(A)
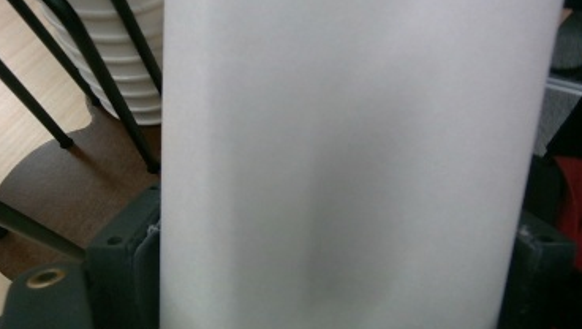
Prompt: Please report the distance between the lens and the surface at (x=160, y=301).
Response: 2.7 inches

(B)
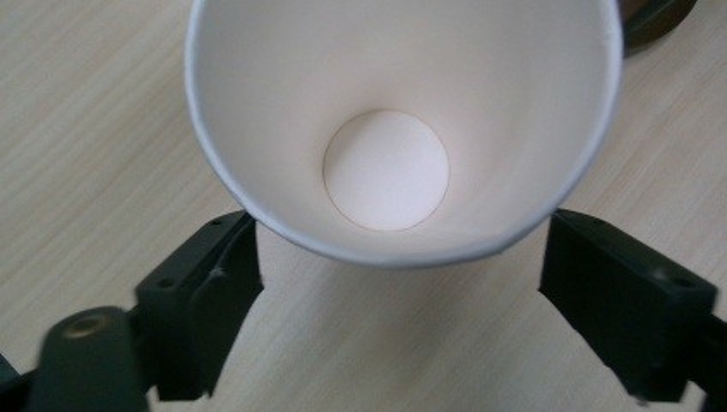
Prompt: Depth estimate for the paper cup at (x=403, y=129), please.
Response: 7.1 inches

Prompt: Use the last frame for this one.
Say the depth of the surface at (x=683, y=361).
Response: 2.5 inches

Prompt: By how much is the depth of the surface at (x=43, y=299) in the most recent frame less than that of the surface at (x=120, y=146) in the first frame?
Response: 1.8 inches

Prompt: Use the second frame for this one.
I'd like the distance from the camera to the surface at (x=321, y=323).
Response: 6.7 inches

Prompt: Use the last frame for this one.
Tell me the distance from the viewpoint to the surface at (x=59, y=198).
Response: 7.1 inches

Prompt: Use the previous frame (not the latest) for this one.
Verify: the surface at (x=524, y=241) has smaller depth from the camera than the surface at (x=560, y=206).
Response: yes

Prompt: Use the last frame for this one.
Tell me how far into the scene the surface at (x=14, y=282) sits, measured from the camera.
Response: 6.9 inches

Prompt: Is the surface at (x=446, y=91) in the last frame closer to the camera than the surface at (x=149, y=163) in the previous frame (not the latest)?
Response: yes

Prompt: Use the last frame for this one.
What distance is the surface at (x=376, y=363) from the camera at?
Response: 6.6 inches

